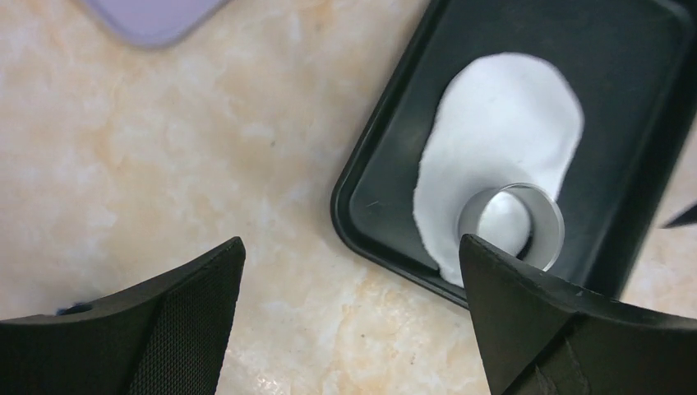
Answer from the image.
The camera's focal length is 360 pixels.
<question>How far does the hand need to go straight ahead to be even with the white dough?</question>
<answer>Around 0.143 meters.</answer>
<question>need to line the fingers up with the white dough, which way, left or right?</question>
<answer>Right.</answer>
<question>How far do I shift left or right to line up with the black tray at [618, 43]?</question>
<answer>Right: 0.237 meters.</answer>
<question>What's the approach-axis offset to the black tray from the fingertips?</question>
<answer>Around 0.228 meters.</answer>
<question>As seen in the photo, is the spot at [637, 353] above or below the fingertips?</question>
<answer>Below.</answer>
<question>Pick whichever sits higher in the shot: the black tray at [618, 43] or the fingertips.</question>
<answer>The black tray at [618, 43].</answer>
